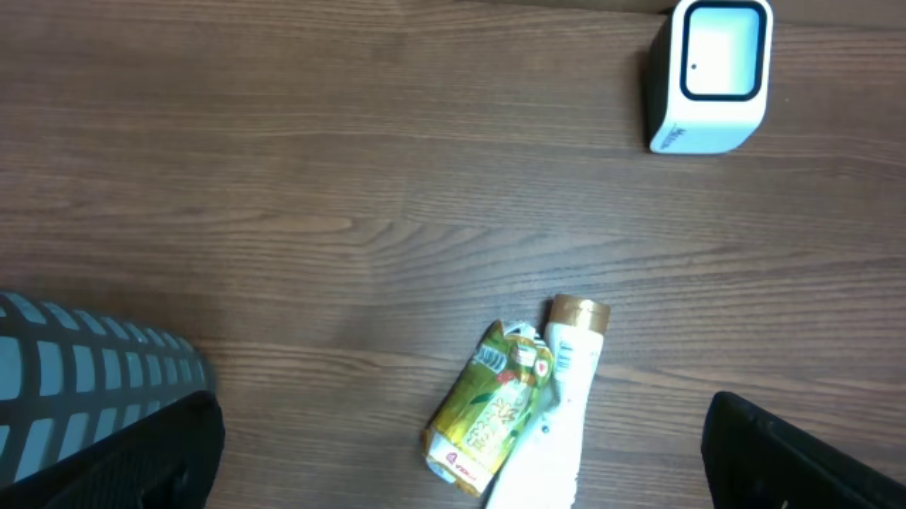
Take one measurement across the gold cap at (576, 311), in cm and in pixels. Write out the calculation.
Real span ~ 4.7 cm
Opposite edges: (553, 306), (608, 320)
Apparent span = sqrt((608 - 553)**2 + (320 - 306)**2) = 57 px
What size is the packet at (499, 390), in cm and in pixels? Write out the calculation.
Real span ~ 13.4 cm
Opposite edges: (444, 478), (535, 333)
Apparent span = sqrt((535 - 444)**2 + (478 - 333)**2) = 171 px
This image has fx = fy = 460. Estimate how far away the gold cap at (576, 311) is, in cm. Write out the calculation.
Depth = focal length * real span / apparent span = 460 * 4.7 / 57 = 37.9 cm
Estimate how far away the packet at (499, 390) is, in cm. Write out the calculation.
Depth = focal length * real span / apparent span = 460 * 13.4 / 171 = 36.0 cm
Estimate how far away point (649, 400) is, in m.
0.409
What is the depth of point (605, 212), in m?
0.446
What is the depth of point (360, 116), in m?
0.464
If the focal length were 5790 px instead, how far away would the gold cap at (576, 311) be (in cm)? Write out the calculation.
Depth = focal length * real span / apparent span = 5790 * 4.7 / 57 = 477.4 cm
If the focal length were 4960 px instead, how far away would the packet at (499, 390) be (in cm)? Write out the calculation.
Depth = focal length * real span / apparent span = 4960 * 13.4 / 171 = 388.7 cm
